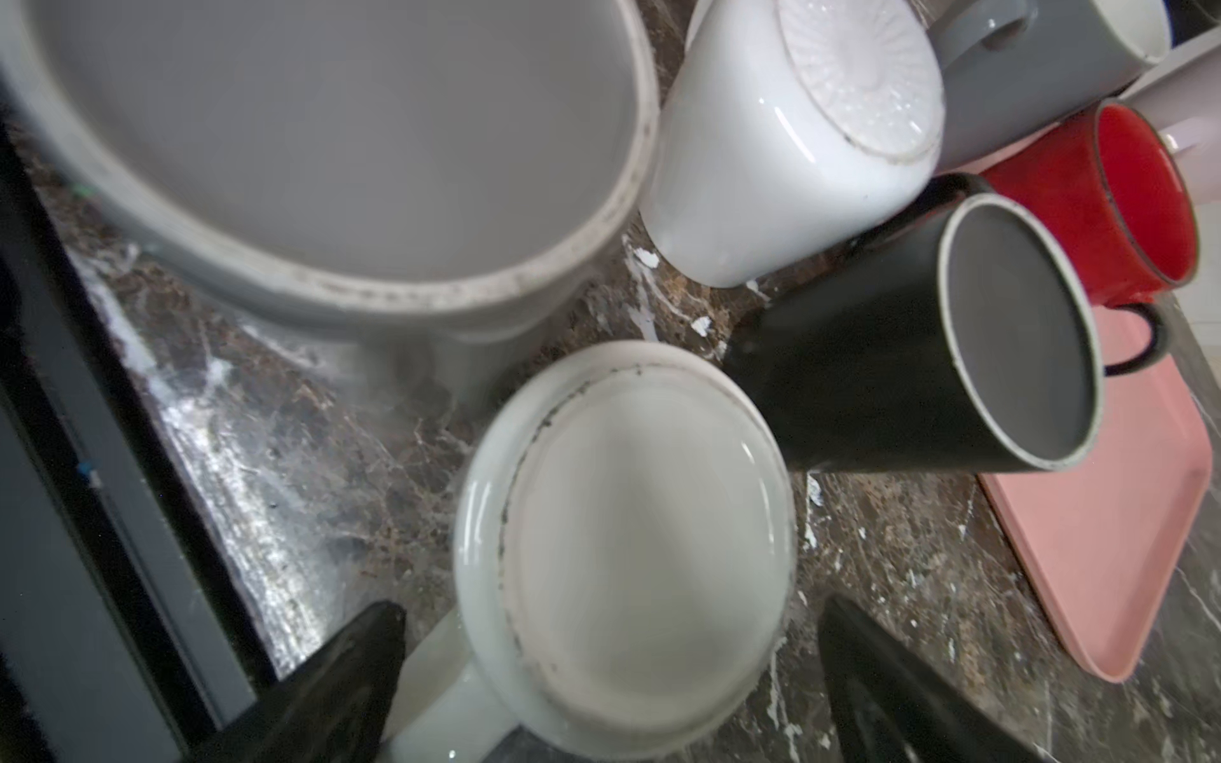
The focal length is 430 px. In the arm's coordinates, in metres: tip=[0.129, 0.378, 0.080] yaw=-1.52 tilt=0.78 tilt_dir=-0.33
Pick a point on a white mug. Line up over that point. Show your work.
White mug: pixel (627, 549)
Where the gripper would land: (611, 622)
Error right in the picture ≈ -0.001 m
Error up in the picture ≈ 0.016 m
Picture right, in the arm's axes = (cos(yaw), sin(yaw)) = (cos(-1.52), sin(-1.52)) = (0.051, -0.999)
Picture up, in the arm's axes = (-sin(yaw), cos(yaw)) = (0.999, 0.051)
Move = error right × picture right + error up × picture up = -0.001 × (0.051, -0.999) + 0.016 × (0.999, 0.051) = (0.016, 0.002) m
New position = tip + move = (0.129, 0.378) + (0.016, 0.002) = (0.145, 0.380) m
Length of the move = √(0.016² + 0.002²) = 0.016 m
Lined up before the move (within 0.02 m)? 0.016 < 0.02, so yes
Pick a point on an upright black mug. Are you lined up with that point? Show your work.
Upright black mug: pixel (924, 330)
Where the gripper would land: (611, 622)
Error right in the picture ≈ 0.082 m
Error up in the picture ≈ 0.067 m
Picture right, in the arm's axes = (cos(yaw), sin(yaw)) = (cos(-1.52), sin(-1.52)) = (0.051, -0.999)
Picture up, in the arm's axes = (-sin(yaw), cos(yaw)) = (0.999, 0.051)
Move = error right × picture right + error up × picture up = 0.082 × (0.051, -0.999) + 0.067 × (0.999, 0.051) = (0.071, -0.079) m
New position = tip + move = (0.129, 0.378) + (0.071, -0.079) = (0.200, 0.299) m
Length of the move = √(0.071² + (-0.079)²) = 0.106 m
Lined up (within 0.02 m)? 0.106 ≥ 0.02, so no
